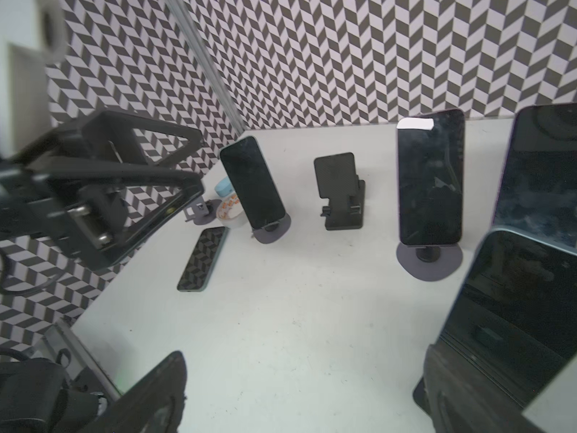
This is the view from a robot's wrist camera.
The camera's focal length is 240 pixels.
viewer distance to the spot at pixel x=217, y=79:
79.1 centimetres.
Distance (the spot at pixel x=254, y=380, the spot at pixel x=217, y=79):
79.5 centimetres.
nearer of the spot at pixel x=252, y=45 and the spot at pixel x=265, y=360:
The spot at pixel x=265, y=360.
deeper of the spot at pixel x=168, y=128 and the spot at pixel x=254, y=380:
The spot at pixel x=254, y=380.
